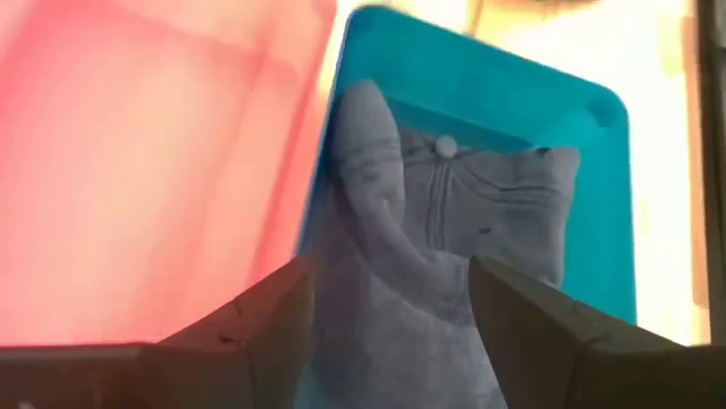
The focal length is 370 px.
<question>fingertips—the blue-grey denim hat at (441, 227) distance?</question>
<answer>Approximately 5.1in</answer>
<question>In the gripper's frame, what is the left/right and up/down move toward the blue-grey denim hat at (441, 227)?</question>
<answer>Right 1.6in, then down 1.5in</answer>
